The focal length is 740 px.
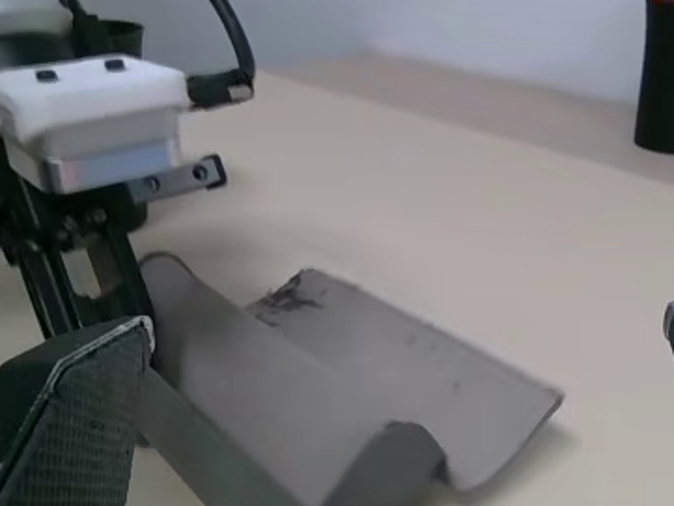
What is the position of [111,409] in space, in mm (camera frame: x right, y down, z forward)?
(-26, 18, 84)

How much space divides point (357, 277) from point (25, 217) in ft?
0.611

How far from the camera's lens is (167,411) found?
25.4 centimetres

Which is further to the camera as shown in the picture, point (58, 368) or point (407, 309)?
point (407, 309)

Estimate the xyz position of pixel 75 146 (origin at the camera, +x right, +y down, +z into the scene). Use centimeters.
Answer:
(-7.1, -2.9, 20.3)

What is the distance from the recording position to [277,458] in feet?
0.724

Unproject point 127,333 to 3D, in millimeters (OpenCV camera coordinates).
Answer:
(-27, 10, 94)

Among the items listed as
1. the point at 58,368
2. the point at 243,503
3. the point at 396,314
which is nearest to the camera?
the point at 58,368

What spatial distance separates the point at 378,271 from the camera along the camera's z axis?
0.402 metres

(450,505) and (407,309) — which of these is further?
(407,309)

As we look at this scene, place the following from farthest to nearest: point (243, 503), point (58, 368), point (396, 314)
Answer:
1. point (396, 314)
2. point (243, 503)
3. point (58, 368)

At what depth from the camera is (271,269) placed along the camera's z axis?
1.329 feet

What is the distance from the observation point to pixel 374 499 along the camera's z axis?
0.706 feet

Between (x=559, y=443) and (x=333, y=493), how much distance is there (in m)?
0.104

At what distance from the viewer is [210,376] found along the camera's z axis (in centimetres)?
25.9

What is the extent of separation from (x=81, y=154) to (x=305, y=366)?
104 mm

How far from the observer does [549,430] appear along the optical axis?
27.4cm

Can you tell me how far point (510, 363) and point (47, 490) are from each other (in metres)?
0.273

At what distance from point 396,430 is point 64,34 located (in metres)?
0.185

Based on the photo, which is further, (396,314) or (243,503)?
(396,314)

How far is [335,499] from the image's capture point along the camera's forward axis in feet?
0.671

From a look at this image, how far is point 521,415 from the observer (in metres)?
0.264

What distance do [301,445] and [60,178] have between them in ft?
0.343
